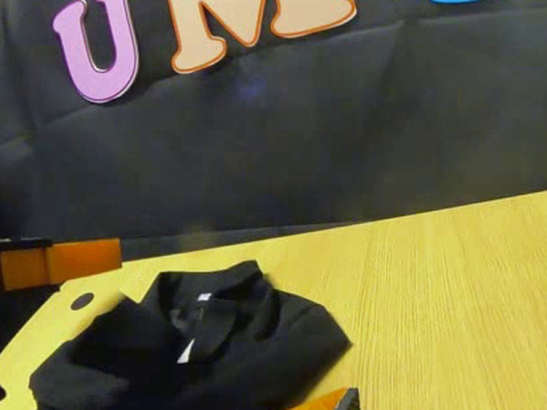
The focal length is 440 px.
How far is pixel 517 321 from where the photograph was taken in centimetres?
33.9

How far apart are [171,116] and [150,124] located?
0.193 ft

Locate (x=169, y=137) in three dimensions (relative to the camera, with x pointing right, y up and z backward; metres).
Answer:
(-0.226, 0.158, -0.890)

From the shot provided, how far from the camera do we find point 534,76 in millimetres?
564

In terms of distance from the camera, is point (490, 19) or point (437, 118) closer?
point (490, 19)

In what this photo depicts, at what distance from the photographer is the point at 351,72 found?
27.84 inches

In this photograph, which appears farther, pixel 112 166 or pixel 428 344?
pixel 112 166

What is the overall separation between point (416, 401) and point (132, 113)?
0.831 metres

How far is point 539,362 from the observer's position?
11.08 inches

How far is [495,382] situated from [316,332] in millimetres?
192

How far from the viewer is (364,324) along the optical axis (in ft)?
1.412

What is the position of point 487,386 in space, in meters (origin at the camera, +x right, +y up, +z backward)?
(0.158, -0.163, -0.283)

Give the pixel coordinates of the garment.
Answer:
(179,364)

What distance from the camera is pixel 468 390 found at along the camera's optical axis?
29.0 centimetres

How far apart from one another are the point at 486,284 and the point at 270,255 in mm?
345

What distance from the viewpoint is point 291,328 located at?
44.2cm

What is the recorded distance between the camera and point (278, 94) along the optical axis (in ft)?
2.540

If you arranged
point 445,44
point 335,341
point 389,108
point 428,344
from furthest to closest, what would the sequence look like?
point 389,108
point 445,44
point 335,341
point 428,344
